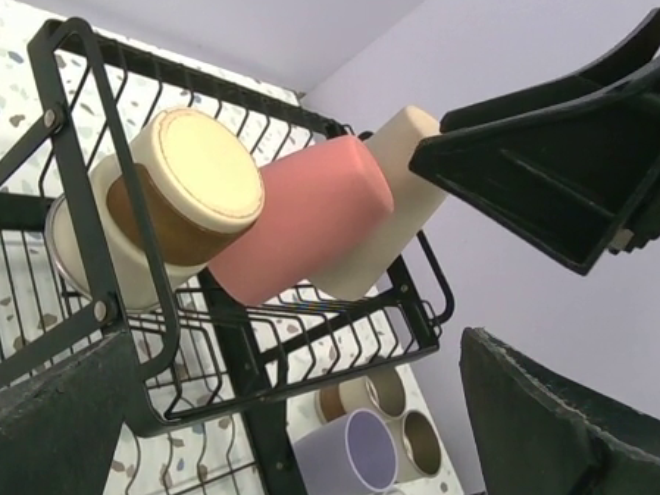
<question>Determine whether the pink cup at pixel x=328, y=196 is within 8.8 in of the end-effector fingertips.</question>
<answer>yes</answer>
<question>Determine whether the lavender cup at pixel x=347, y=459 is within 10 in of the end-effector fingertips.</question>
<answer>no</answer>
